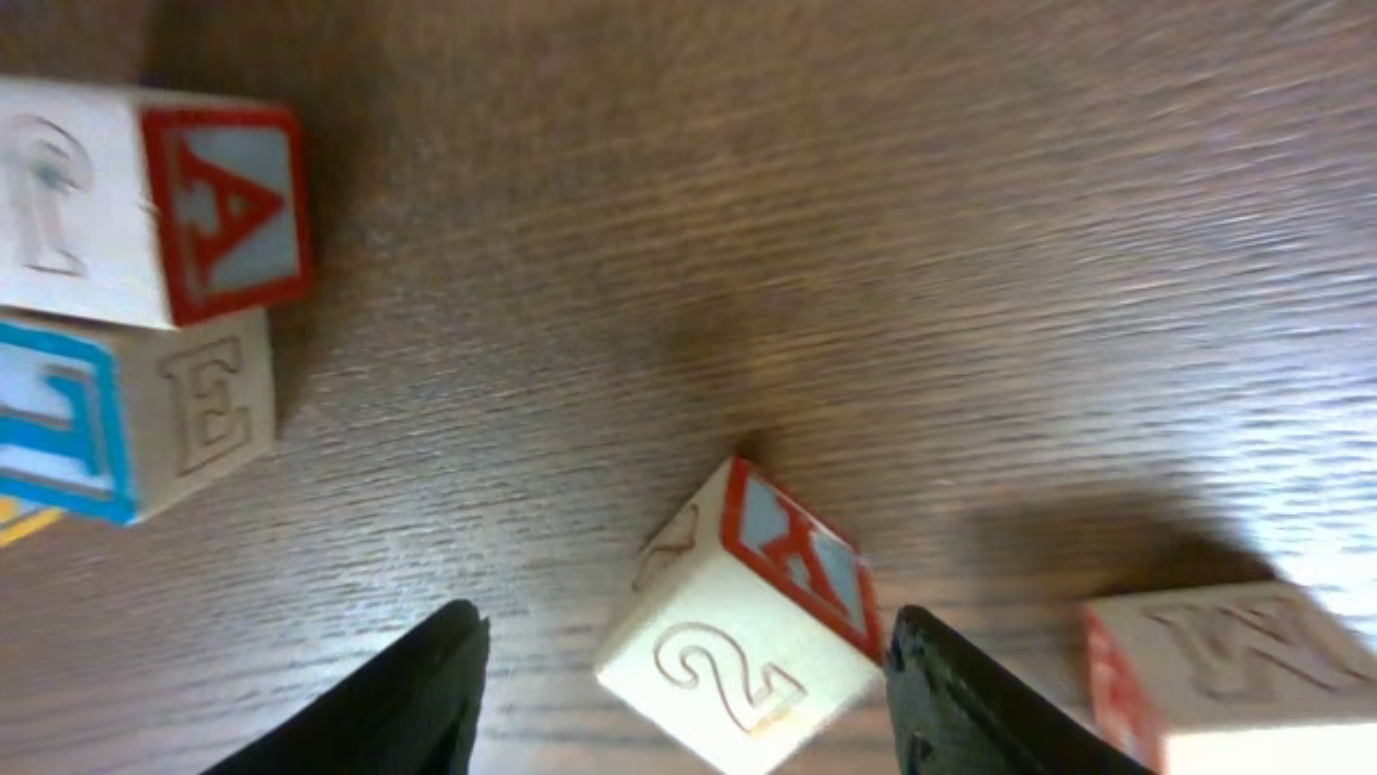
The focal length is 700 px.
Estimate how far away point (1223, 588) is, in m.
0.11
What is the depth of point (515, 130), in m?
0.11
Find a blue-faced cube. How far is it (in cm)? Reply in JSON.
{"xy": [136, 407], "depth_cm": 10.3}
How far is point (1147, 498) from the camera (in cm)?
11.1
